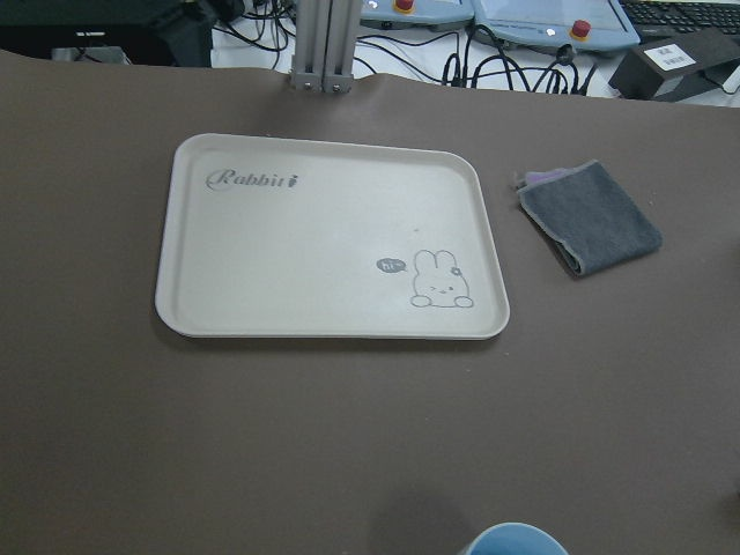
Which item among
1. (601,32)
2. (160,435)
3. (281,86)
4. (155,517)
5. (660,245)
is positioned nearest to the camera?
(155,517)

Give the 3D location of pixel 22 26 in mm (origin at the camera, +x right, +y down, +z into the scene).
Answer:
(-364, -266, 557)

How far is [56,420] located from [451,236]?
37.1 cm

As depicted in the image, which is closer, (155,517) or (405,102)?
(155,517)

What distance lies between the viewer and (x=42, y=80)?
0.552 metres

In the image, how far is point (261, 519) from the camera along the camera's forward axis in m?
0.377

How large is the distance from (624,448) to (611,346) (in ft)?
0.313

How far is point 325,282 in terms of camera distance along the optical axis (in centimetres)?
48.4

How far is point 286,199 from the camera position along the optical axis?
525mm

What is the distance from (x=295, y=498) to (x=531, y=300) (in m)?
0.281

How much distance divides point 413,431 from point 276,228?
0.223 m

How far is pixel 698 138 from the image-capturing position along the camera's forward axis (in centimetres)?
69.4

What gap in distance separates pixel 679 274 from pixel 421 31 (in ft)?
1.832

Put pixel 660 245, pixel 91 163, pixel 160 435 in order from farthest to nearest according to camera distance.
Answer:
pixel 660 245 > pixel 91 163 > pixel 160 435

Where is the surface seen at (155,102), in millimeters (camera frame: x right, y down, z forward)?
(-225, -187, 563)

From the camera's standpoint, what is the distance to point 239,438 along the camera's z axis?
15.84 inches

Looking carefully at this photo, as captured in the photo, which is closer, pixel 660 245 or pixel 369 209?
pixel 369 209

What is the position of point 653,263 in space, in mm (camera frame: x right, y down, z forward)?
(299, -19, 568)

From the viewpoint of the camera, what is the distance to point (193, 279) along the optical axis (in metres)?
0.463

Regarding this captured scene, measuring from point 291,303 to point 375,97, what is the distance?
29.2 cm

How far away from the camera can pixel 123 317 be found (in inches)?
17.16

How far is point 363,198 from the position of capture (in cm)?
54.3

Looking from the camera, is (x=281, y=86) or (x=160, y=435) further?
(x=281, y=86)
